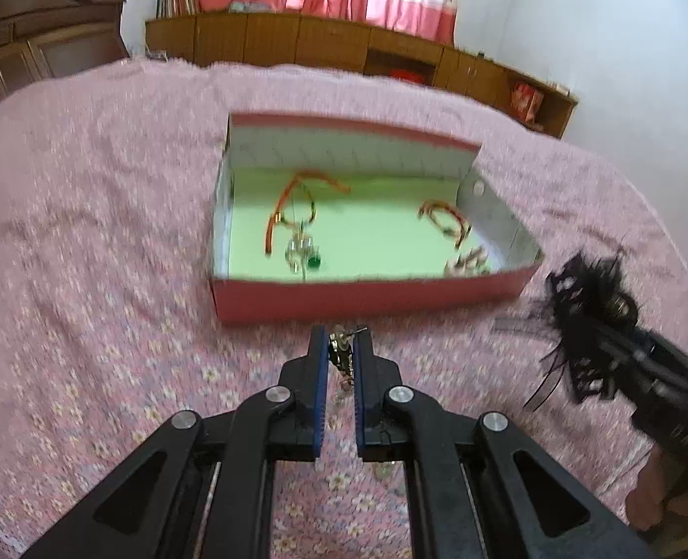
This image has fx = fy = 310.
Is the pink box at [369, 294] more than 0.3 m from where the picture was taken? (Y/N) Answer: N
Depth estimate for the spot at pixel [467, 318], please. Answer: about 0.233 m
